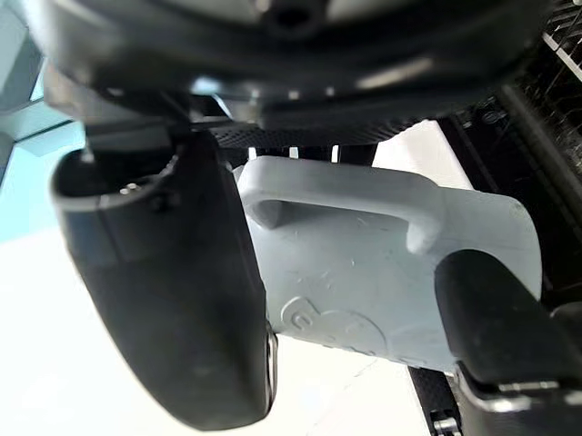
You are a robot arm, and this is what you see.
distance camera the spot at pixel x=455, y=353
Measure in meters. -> 0.062 meters
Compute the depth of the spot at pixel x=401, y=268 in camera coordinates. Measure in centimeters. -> 10.0 centimeters
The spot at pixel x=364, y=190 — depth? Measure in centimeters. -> 8.6 centimeters
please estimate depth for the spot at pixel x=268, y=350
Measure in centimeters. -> 8.1 centimeters
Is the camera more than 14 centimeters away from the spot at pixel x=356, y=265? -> no
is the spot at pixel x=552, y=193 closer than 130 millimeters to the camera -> no
